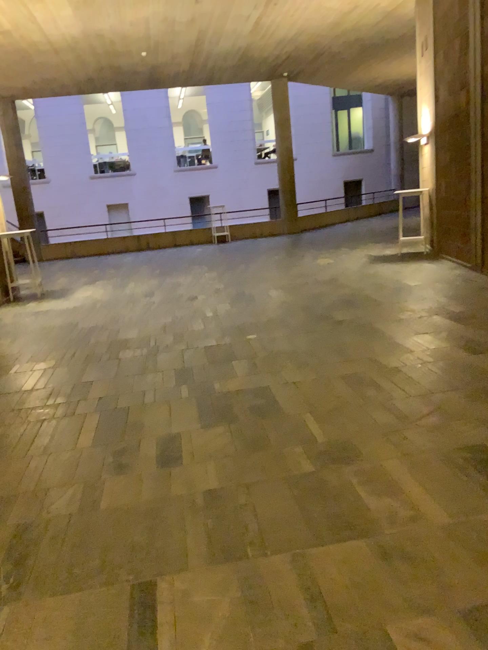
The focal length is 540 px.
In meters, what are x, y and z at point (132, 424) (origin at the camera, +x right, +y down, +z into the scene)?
(-0.76, 0.73, 3.69)

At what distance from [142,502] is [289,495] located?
74 cm

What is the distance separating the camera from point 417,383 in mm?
3873

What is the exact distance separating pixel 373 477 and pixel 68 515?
152 centimetres

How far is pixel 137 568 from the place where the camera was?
221cm

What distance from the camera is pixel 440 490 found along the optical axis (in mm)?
2553

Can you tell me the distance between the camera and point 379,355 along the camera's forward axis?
450cm

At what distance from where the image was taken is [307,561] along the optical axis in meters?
2.16

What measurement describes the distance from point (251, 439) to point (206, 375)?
1275mm

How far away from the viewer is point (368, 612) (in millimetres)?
1880

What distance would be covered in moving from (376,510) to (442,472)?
48 cm

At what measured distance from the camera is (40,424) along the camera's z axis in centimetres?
385

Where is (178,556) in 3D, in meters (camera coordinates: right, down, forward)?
(-0.27, 1.00, 2.28)

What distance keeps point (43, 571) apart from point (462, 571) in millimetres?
1681

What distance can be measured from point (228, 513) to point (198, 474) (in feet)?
1.40

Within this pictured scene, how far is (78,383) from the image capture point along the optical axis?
4633 millimetres

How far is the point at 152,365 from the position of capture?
4.90 metres

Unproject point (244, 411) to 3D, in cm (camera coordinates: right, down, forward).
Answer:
(1, 64, 373)
